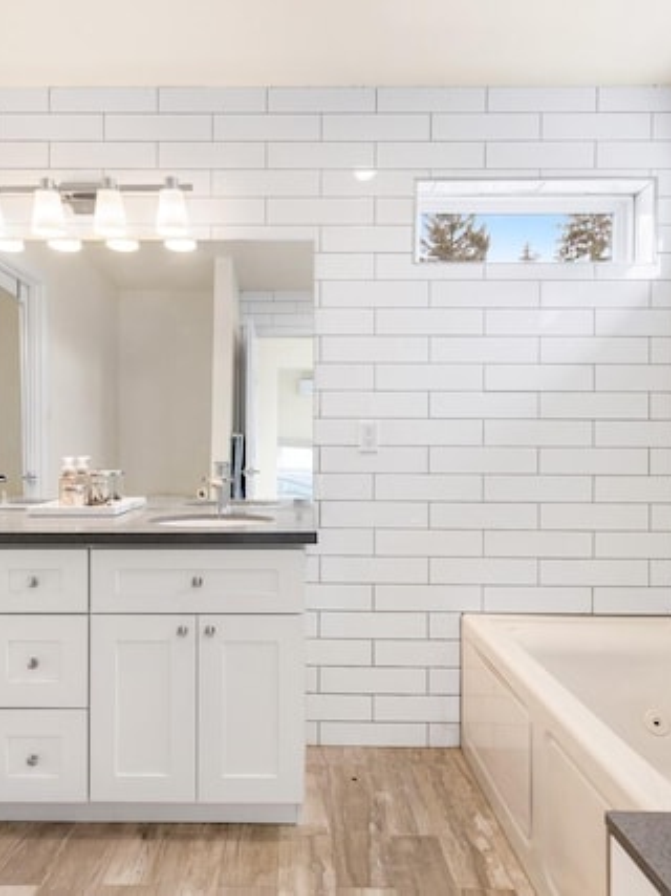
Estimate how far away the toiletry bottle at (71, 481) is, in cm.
262.1
